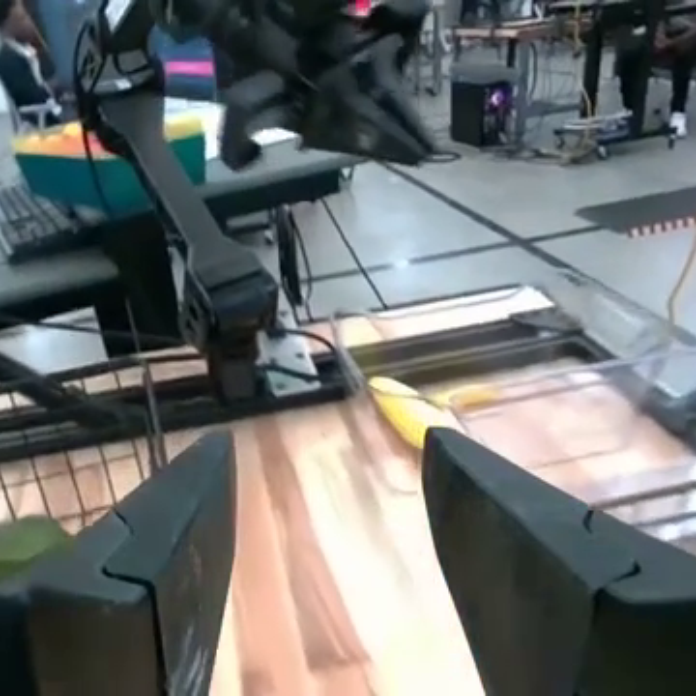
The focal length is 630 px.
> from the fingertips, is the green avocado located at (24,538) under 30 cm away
No
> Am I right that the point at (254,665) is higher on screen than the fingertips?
No
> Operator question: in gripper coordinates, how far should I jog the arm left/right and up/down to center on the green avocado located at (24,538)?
Left 19.7 cm and down 24.3 cm
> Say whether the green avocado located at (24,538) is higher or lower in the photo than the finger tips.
Lower
